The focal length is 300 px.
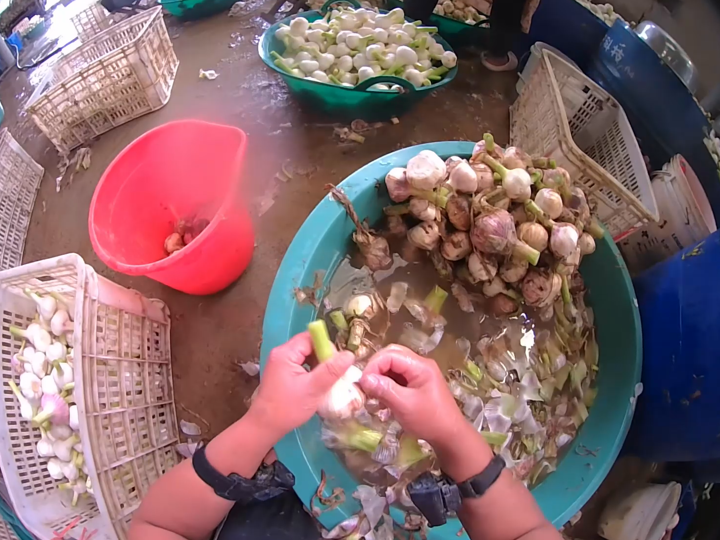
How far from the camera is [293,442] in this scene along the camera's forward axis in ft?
1.062

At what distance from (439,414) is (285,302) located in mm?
230

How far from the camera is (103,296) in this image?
0.324 m

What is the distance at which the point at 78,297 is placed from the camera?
264 millimetres

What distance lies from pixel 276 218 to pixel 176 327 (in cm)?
32.4

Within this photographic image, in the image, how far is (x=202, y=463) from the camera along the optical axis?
215 mm

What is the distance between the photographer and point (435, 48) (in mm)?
683

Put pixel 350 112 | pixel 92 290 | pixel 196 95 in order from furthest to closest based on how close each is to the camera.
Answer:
pixel 196 95 → pixel 350 112 → pixel 92 290

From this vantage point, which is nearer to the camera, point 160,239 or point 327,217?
point 327,217

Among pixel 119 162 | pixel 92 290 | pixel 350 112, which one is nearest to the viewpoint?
pixel 92 290

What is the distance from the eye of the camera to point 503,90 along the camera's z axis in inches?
38.71

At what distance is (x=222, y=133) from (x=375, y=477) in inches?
24.87

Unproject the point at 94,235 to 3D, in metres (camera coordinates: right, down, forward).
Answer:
(-0.396, -0.052, 0.319)

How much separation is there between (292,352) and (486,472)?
23.2cm

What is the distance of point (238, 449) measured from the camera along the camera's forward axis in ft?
0.720

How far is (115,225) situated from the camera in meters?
0.397

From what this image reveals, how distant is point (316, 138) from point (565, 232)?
0.622 meters

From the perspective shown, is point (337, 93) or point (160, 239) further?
point (337, 93)

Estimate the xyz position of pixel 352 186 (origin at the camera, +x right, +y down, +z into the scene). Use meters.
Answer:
(-0.011, -0.126, 0.442)

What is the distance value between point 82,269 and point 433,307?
55.0cm

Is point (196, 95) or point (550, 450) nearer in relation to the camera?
point (550, 450)

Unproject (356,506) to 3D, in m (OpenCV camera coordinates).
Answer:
(0.004, 0.326, 0.321)

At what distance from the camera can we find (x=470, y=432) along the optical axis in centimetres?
24.4
